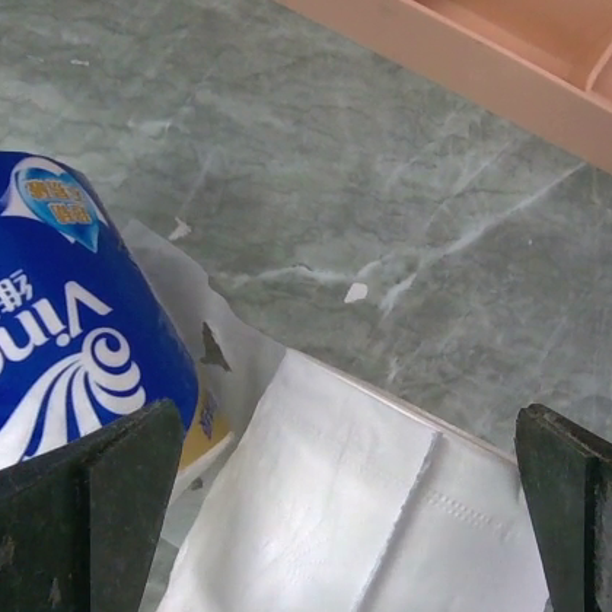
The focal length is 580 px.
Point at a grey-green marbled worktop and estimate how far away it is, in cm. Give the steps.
Pixel: (477, 220)
Endpoints: (266, 333), (394, 65)
Span in the image = sqrt((394 - 266)**2 + (333 - 65)**2) = 297 px
Actual span ~ 12.9 cm
Depth = focal length * actual span / span in the image = 580 * 12.9 / 297 = 25.2 cm
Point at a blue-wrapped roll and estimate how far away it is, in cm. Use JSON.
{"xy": [25, 306], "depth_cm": 14.6}
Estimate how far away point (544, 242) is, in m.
0.256
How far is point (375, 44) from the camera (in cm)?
24.3
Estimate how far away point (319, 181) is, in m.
0.244
